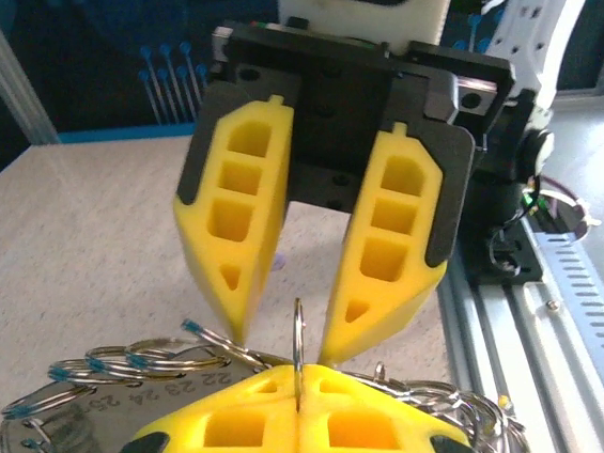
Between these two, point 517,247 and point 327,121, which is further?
point 517,247

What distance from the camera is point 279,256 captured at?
0.47 metres

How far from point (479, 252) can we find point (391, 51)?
33.0 centimetres

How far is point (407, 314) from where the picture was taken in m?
0.11

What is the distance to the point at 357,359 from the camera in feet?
1.18

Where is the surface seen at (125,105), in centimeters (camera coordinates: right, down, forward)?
(-33.5, -23.0, 78.4)

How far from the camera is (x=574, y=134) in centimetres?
59.3

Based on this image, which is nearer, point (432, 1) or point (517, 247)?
point (432, 1)

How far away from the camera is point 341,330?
0.10 metres

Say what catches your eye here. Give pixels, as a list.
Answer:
- keyring [298,339]
- numbered metal tag [154,392]

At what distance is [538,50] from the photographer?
34.9 centimetres

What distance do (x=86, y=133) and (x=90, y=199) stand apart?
0.906ft

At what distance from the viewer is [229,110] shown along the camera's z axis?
4.58 inches

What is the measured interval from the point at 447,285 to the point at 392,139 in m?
0.34

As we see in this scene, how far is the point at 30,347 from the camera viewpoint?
1.347ft

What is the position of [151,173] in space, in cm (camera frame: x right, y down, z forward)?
(-23.8, -8.3, 65.2)

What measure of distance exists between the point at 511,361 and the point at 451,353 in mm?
47

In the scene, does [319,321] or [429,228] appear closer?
[429,228]
